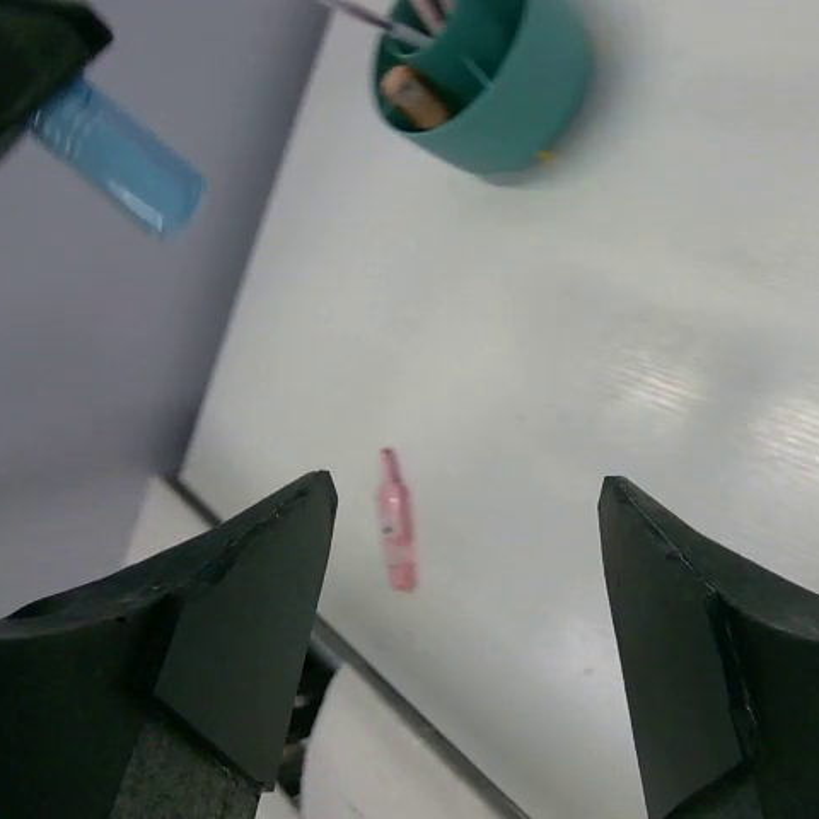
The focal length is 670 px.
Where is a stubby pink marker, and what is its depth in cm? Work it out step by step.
Position in the image: (393, 499)
Edges: (387, 449), (403, 591)
Size in the image = √((403 - 387)² + (591 - 449)²) = 143 px
True size ≈ 11.7 cm
Distance from the camera = focal length × true size / size in the image = 670 × 11.7 / 143 = 54.8 cm
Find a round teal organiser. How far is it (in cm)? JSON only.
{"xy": [514, 106], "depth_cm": 44.5}
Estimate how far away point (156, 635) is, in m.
0.072
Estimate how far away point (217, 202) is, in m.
0.749
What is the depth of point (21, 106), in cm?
18.7
